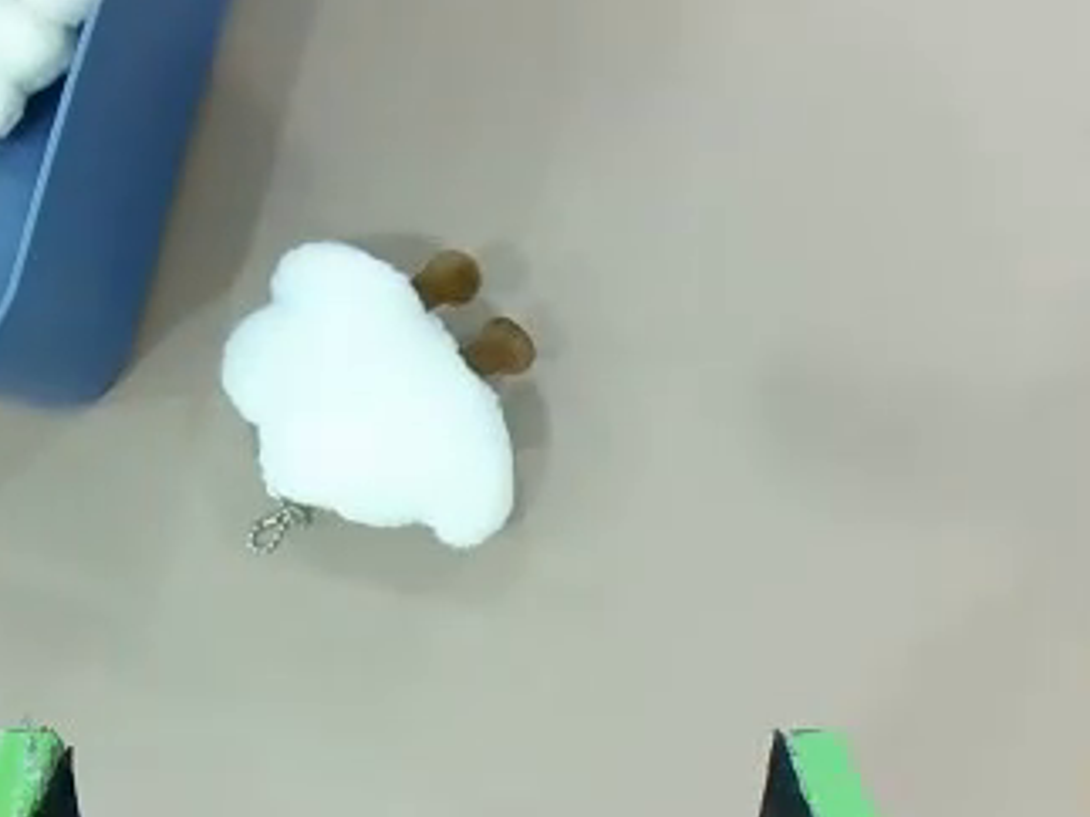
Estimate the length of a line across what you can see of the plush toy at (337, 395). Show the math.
Actual size ≈ 8.5 cm
Edge pixels: (228, 397), (494, 393)
Apparent size = √((494 − 228)² + (397 − 393)²) = 266 px
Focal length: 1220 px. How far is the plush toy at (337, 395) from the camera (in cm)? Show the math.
Distance = focal length × actual size / apparent size = 1220 × 8.5 / 266 = 39.0 cm
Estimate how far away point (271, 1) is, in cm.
44.1
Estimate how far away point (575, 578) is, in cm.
38.5
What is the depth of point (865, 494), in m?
0.37
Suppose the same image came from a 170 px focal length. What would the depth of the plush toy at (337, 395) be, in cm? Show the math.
Distance = focal length × actual size / apparent size = 170 × 8.5 / 266 = 5.4 cm
